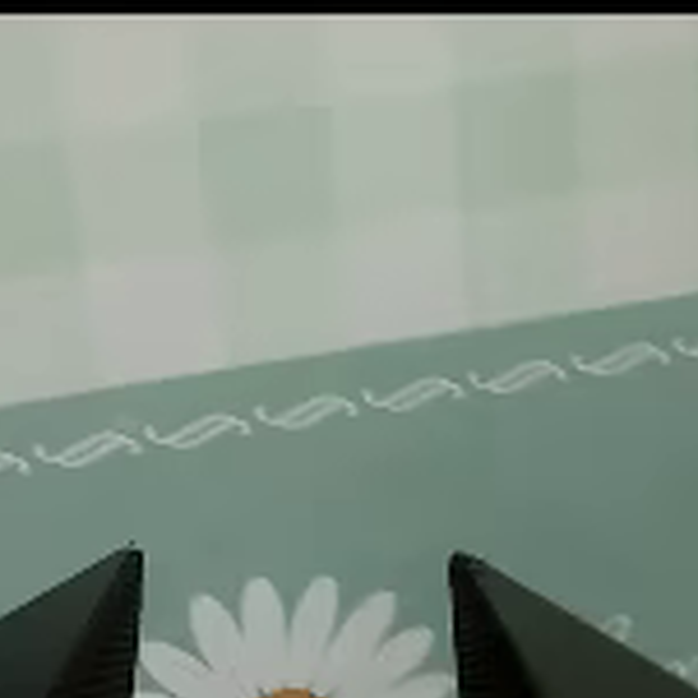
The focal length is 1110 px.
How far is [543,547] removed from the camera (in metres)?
0.37

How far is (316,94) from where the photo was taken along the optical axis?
0.34 m

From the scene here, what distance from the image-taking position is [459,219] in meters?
0.35

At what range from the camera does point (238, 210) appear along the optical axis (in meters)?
0.34

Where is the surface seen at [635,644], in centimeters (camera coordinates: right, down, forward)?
(9.9, 10.2, 38.2)

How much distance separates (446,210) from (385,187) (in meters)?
0.02

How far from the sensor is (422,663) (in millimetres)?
369

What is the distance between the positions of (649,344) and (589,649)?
0.940ft

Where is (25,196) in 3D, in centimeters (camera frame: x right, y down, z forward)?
(-9.6, -4.5, 32.9)

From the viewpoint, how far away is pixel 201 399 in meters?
0.34

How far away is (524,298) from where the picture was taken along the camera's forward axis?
358mm

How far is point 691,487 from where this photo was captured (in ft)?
1.24

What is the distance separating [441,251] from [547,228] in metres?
0.04

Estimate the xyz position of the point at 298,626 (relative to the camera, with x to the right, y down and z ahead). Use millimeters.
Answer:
(-17, 91, 360)

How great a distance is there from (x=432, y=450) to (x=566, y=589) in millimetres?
69

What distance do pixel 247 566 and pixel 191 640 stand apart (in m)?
0.03

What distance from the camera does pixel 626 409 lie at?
0.37 m

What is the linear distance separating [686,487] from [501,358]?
3.16 inches
